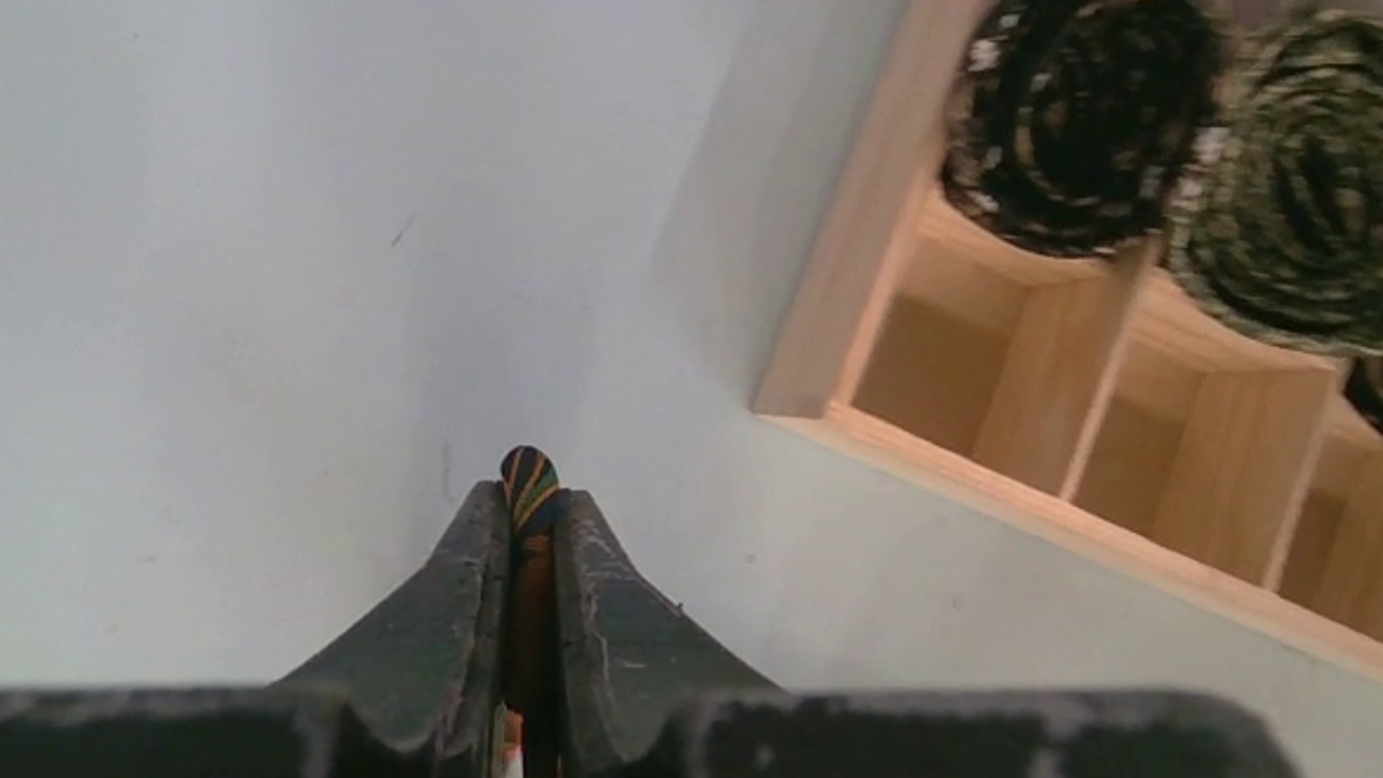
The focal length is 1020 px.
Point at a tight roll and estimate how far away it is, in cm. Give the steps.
Position in the image: (1103, 48)
Endpoints: (979, 31), (1198, 129)
Apparent size = √((1198 − 979)² + (129 − 31)²) = 240 px
Actual size ≈ 5.7 cm
Depth = focal length × actual size ÷ apparent size = 1020 × 5.7 ÷ 240 = 24.2 cm
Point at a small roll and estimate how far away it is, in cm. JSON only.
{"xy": [1332, 220], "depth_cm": 28.2}
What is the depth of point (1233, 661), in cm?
36.6
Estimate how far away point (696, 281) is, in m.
0.326
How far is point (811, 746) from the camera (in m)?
0.033
